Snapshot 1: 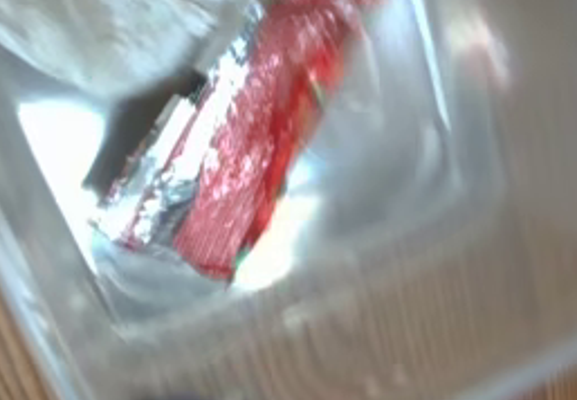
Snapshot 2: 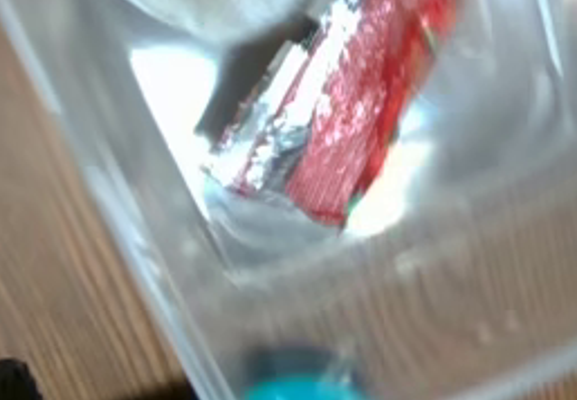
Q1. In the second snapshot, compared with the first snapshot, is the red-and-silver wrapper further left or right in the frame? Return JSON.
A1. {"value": "right"}

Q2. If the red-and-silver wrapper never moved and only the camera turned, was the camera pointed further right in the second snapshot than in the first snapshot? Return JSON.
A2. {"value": "no"}

